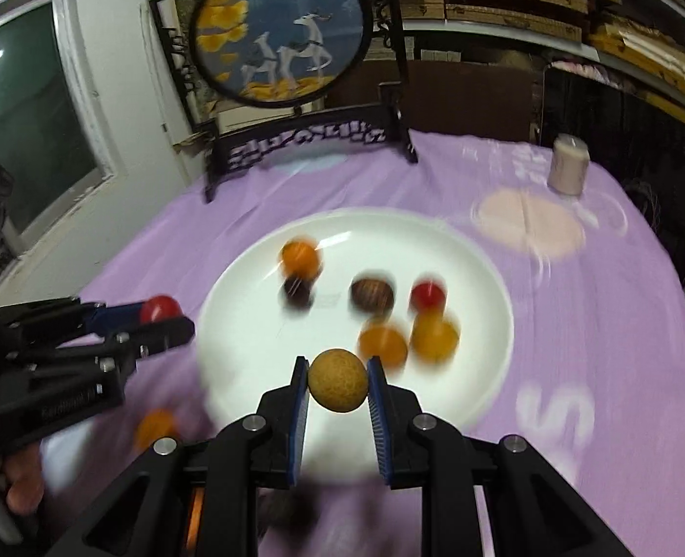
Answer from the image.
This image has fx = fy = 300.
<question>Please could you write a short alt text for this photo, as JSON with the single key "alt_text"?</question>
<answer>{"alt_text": "Two grippers over a table with a purple cloth and a white plate of small round fruits"}</answer>
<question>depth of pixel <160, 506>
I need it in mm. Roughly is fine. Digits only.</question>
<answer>40</answer>
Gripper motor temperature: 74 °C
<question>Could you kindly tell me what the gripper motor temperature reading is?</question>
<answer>The gripper motor temperature reading is 74 °C.</answer>
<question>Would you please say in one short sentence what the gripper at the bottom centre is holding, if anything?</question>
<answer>It is holding a small, round, tan fruit between its two jaws.</answer>
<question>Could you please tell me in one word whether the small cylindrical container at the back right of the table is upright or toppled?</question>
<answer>Upright</answer>
